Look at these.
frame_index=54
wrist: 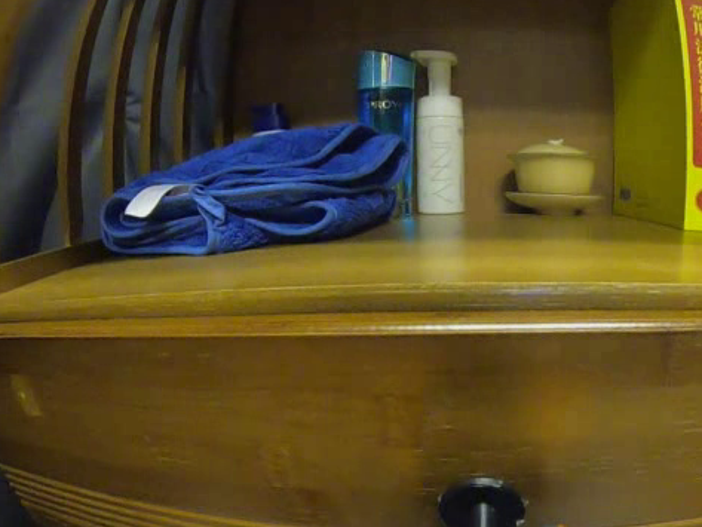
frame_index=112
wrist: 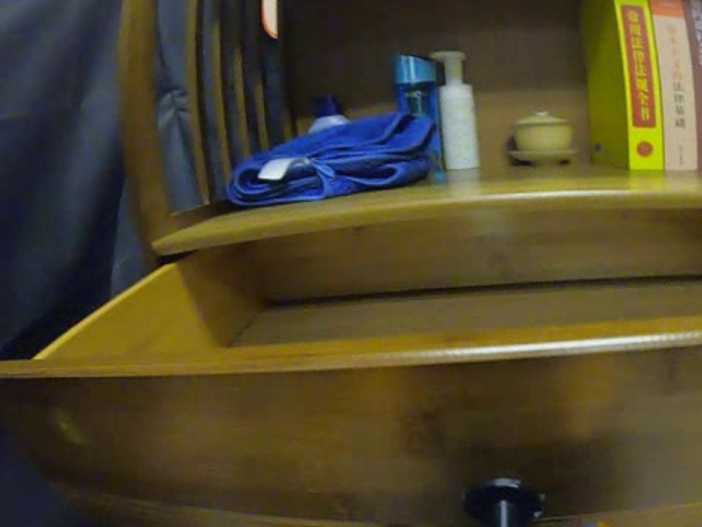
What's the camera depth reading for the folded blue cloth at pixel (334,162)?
0.427 m.
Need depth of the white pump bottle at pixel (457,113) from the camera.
0.577 m.
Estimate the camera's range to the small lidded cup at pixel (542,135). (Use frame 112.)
0.524 m.
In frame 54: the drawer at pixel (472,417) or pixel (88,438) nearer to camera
The drawer at pixel (472,417).
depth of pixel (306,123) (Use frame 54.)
0.507 m.
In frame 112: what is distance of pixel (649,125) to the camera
0.420 m.
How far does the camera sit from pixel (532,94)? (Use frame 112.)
0.590 m.
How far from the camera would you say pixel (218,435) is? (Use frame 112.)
0.169 m.
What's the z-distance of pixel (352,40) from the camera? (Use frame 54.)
0.483 m.
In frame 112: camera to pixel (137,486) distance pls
0.200 m.
